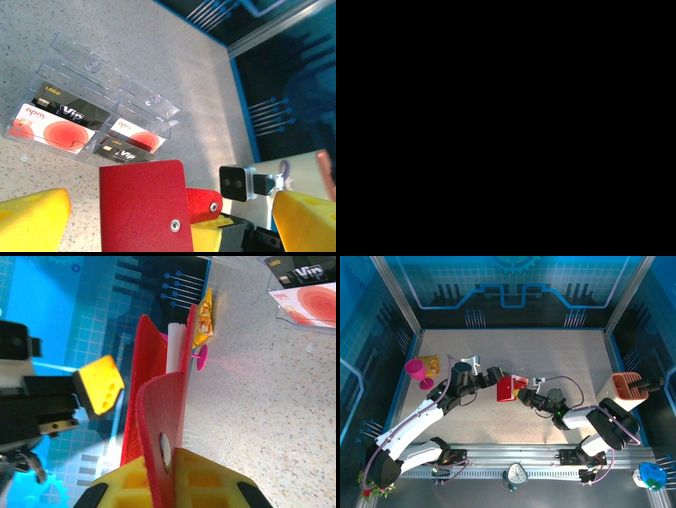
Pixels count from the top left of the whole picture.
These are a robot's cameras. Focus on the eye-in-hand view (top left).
Input: How far off is the card holder at (138, 204) from the hand's fingertips, in cm? Round it. Tell me briefly.
Output: Around 8 centimetres, I'd say.
